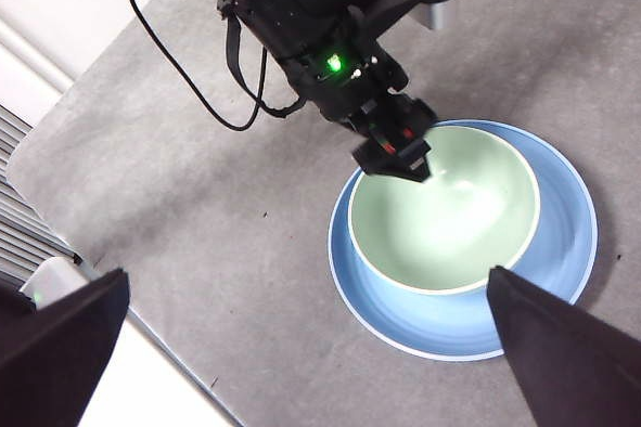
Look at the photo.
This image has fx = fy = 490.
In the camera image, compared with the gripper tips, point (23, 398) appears lower.
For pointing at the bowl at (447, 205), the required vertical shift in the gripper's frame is down.
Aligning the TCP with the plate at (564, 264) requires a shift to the right.
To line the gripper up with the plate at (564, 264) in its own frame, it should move 7.1 inches to the right and 4.6 inches down.
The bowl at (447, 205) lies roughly 12.0 inches from the fingertips.
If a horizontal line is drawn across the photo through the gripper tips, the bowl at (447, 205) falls above it.
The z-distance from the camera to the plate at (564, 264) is 13.6 inches.
